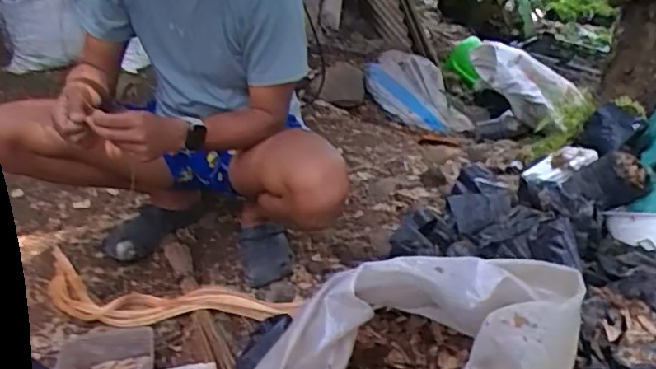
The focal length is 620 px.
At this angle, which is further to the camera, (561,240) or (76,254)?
(76,254)

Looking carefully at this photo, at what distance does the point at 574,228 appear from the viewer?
1118mm

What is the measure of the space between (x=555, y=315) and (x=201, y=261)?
0.852 metres

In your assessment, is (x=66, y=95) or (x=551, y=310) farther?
(x=66, y=95)

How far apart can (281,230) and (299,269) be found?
0.360 ft

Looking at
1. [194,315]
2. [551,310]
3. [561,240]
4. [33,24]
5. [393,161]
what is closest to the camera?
[551,310]

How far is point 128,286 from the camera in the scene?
4.125ft

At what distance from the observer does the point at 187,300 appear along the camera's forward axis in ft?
3.858

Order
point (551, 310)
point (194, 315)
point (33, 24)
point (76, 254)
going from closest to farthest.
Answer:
1. point (551, 310)
2. point (194, 315)
3. point (76, 254)
4. point (33, 24)

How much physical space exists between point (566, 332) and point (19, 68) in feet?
7.743

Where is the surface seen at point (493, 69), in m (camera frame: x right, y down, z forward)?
(0.637, -0.443, 2.372)

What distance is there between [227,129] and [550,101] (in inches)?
64.57

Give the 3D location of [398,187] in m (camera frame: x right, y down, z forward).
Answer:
(0.180, 0.007, 1.570)

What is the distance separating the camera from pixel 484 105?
99.97 inches

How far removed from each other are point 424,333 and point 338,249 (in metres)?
0.498

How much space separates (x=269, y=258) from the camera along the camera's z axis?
126.6 centimetres

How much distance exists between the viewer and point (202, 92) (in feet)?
4.078

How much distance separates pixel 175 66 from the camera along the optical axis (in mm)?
1234

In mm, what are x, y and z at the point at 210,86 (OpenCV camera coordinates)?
(-235, -195, 1231)

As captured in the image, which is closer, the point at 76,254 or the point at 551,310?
the point at 551,310

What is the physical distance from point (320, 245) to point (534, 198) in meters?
0.459

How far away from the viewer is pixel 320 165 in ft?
3.212

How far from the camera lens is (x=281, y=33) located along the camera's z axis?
43.00 inches
